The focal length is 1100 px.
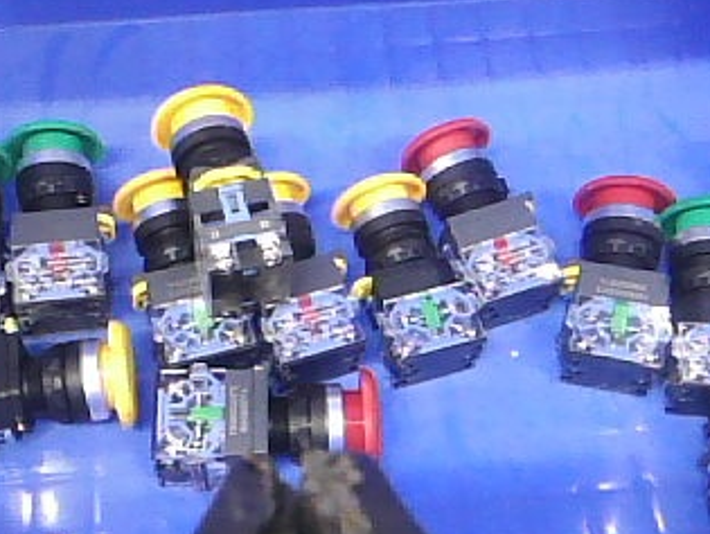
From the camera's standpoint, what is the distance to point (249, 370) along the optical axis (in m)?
0.379

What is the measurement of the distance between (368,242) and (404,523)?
32.4cm

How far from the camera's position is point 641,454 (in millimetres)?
403

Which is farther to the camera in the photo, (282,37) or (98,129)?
(282,37)

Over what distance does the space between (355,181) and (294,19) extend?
0.089 meters

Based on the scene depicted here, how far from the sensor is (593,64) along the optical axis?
1.622 ft

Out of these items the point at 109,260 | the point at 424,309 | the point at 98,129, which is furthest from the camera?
the point at 98,129

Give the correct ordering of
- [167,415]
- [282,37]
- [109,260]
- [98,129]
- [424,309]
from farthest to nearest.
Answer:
[282,37], [98,129], [109,260], [424,309], [167,415]

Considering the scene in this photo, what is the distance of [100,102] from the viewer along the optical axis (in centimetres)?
46.8

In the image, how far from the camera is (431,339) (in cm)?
39.4

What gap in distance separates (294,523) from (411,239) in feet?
1.022

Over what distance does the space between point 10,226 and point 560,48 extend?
9.86 inches

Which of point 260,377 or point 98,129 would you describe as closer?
point 260,377

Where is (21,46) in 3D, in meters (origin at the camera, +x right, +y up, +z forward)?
(-0.146, 0.097, 0.479)

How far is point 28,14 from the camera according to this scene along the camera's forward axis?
48.0 cm

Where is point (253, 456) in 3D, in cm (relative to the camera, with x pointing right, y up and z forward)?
(-3.4, -6.3, 36.4)

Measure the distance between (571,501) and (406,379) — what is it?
7.1cm

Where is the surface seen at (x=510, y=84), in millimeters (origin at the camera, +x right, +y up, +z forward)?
(67, 79, 486)

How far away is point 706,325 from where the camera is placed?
39.8 centimetres

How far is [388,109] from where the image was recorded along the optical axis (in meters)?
0.477

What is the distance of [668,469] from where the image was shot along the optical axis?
400 mm

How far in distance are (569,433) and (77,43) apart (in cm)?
26.6
